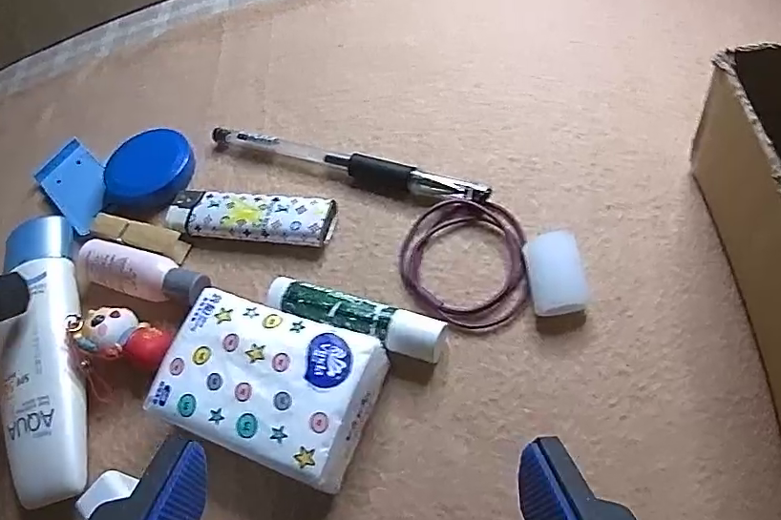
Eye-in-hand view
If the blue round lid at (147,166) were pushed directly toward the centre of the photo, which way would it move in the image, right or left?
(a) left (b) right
b
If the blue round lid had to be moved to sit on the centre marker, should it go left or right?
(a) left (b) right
b
